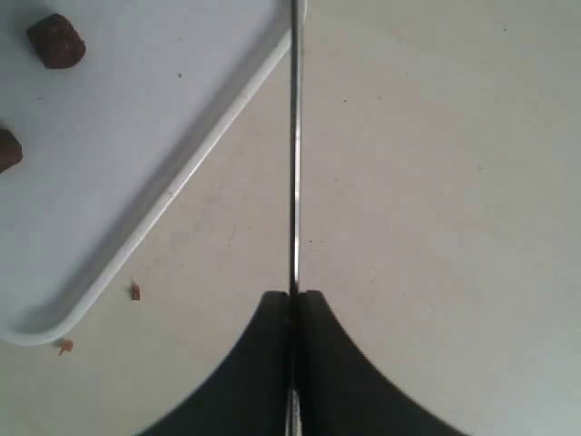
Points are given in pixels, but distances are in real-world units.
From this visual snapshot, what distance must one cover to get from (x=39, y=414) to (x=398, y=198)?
0.779ft

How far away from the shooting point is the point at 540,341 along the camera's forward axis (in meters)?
0.267

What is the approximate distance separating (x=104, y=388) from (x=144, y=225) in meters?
0.095

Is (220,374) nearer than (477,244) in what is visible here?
Yes

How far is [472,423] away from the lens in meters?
0.264

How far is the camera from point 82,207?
0.837 ft

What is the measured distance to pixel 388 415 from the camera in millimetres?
65

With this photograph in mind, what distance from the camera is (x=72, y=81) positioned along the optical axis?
0.257m

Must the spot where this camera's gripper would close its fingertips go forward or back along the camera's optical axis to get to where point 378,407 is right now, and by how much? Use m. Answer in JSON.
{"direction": "back", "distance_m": 0.053}

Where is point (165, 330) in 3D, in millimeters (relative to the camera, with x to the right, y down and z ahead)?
(-70, 74, 257)

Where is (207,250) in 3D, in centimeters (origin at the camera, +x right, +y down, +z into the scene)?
(-4.7, 2.9, 25.9)

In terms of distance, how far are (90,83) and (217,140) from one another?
0.080 meters

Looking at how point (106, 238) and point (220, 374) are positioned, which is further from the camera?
point (106, 238)

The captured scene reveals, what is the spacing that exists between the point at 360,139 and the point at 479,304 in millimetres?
120

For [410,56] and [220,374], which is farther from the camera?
[410,56]

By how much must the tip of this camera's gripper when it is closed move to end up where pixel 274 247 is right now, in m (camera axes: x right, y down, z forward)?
(-0.010, -0.006, 0.141)

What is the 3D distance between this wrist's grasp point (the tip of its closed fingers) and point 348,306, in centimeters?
14.9

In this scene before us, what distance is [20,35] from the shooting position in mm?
256

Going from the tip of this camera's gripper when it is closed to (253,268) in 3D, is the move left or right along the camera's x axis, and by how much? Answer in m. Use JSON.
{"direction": "left", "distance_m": 0.022}

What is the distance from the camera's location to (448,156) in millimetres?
269

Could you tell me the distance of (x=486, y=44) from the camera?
0.272 m

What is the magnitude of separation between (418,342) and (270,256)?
0.330 feet

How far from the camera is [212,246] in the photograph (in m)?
0.260

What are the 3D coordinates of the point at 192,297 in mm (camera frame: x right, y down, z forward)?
(-55, 56, 258)

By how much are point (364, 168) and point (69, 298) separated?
183mm
